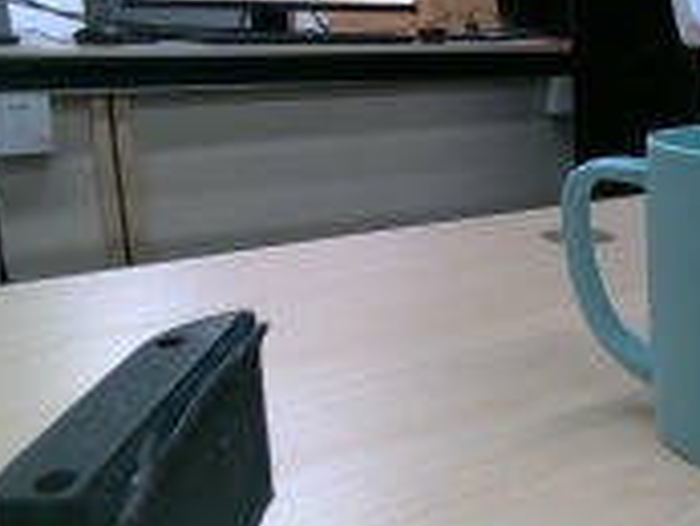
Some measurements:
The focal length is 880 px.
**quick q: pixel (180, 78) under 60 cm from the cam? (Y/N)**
N

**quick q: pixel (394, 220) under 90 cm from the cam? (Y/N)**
N

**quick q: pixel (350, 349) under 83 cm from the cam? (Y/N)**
Y

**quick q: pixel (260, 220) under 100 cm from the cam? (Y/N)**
N

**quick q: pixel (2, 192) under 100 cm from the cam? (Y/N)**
N

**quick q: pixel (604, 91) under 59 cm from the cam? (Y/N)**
N

